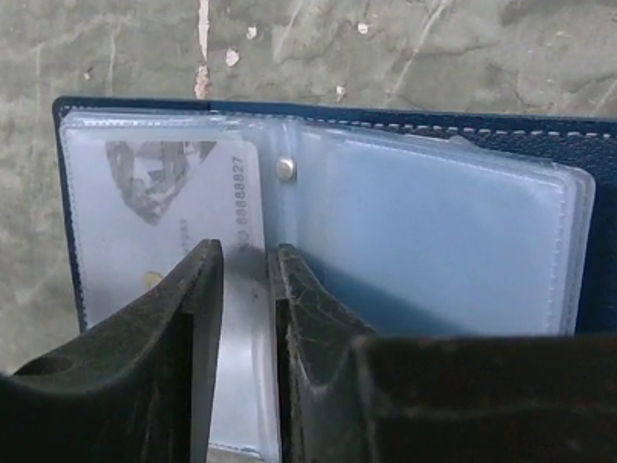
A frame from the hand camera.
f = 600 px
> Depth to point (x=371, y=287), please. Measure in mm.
~139 mm.
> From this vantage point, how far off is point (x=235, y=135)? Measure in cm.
~14.3 cm.
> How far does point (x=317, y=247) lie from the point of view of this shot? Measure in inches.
~5.6 in.
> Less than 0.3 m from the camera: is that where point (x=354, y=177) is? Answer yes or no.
Yes.
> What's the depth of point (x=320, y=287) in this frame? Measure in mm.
~112 mm.
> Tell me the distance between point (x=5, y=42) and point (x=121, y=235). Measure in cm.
~8.2 cm.
